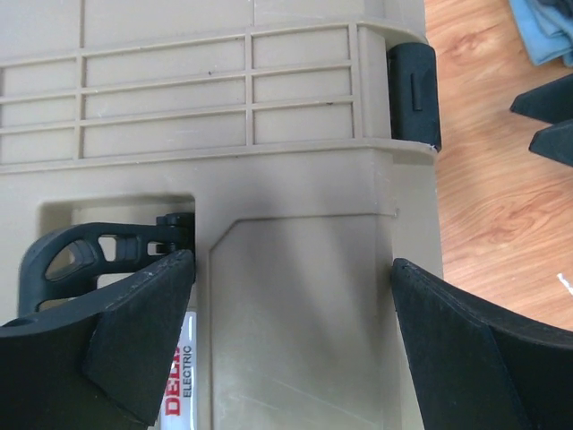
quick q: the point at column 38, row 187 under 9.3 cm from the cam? no
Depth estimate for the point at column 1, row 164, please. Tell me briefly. About 16.9 cm from the camera.
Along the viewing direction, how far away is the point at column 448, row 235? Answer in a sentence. I'd estimate 34.7 cm.
